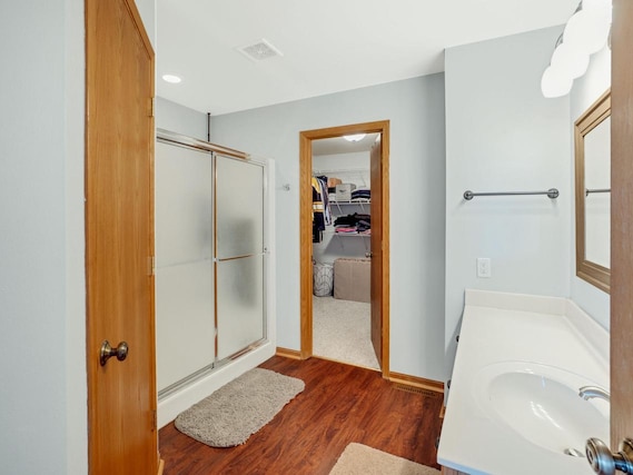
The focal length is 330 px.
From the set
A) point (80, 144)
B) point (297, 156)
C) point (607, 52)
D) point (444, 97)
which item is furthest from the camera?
point (297, 156)

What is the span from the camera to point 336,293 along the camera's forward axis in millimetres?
5275

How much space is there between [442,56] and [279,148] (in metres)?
1.57

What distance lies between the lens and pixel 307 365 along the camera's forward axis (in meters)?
2.96

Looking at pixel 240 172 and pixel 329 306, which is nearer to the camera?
pixel 240 172

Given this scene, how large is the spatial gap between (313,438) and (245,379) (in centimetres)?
89

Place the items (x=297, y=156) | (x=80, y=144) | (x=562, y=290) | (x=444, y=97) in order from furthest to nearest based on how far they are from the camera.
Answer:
(x=297, y=156) → (x=444, y=97) → (x=562, y=290) → (x=80, y=144)

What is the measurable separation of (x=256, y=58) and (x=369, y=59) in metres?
0.78

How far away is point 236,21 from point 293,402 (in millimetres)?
2449

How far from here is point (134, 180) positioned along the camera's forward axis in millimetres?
1238

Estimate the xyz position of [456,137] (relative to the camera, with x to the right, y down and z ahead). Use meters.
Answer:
(0.89, -0.64, 2.10)

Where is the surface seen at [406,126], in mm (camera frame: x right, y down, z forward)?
(705, -870, 2576)

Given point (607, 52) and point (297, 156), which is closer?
point (607, 52)

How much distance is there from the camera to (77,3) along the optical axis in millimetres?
781

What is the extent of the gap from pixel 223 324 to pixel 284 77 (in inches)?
78.8

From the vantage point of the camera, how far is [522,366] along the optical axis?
3.74 feet

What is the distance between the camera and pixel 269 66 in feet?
7.83

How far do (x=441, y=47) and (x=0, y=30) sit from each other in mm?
2177

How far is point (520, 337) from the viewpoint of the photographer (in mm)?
1435

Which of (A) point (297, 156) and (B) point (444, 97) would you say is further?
(A) point (297, 156)

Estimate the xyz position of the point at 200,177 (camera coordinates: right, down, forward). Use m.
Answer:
(-0.82, -0.43, 2.36)

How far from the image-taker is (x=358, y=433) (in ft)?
6.59

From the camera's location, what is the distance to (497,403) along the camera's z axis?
1.02m
